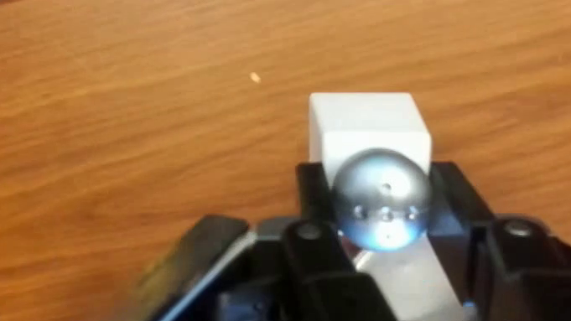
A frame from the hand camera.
Does this frame include the salt cellar? Yes or no?
yes

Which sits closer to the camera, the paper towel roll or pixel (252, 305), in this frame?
I can't spot any paper towel roll.

